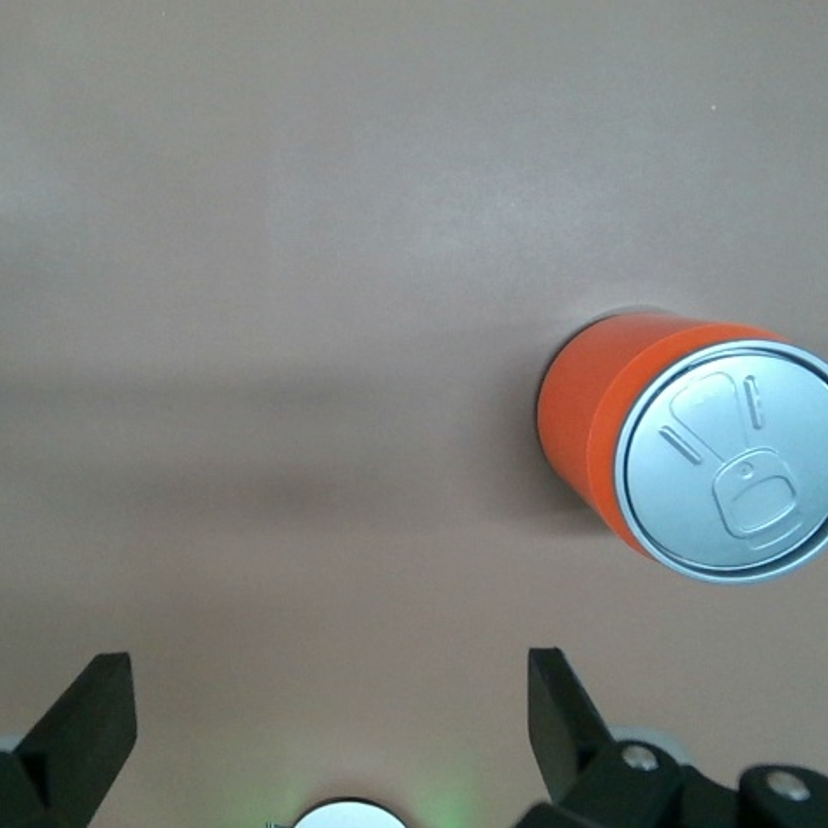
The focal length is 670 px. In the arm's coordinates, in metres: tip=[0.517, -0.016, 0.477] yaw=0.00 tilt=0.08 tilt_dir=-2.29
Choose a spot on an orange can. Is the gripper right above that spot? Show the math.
Orange can: at (683, 455)
Where the gripper would land: (387, 390)
Error right in the picture ≈ 0.199 m
Error up in the picture ≈ -0.017 m
Picture right, in the arm's axes = (cos(yaw), sin(yaw)) = (cos(0.00), sin(0.00)) = (1.000, 0.000)
Picture up, in the arm's axes = (-sin(yaw), cos(yaw)) = (0.000, 1.000)
Move = error right × picture right + error up × picture up = 0.199 × (1.000, 0.000) + (-0.017) × (0.000, 1.000) = (0.199, -0.017) m
Target = tip + move = (0.517, -0.016) + (0.199, -0.017) = (0.716, -0.033) m
Distance to move = √(0.199² + (-0.017)²) = 0.200 m
Lined up (within 0.02 m)? 0.200 ≥ 0.02, so no
